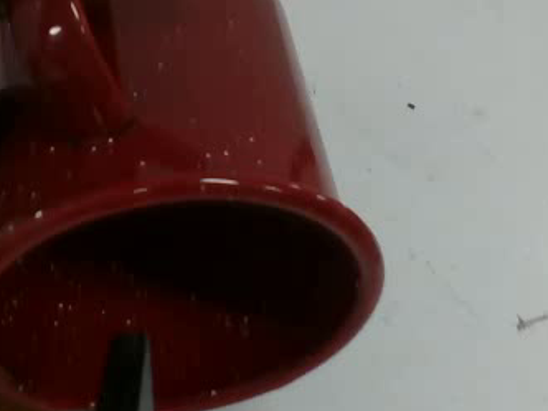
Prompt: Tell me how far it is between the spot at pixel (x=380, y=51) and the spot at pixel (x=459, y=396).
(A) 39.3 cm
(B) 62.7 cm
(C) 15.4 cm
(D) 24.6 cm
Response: C

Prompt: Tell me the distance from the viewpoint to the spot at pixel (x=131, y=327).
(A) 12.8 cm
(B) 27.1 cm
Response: B

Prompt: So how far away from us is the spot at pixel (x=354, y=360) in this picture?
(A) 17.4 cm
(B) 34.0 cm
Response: B

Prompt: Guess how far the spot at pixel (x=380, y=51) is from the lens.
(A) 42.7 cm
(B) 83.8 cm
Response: A

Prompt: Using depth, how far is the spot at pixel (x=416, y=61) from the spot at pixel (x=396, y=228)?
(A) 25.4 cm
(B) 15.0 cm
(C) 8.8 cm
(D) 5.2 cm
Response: C

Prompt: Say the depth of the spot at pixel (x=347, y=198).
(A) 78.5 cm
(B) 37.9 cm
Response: B

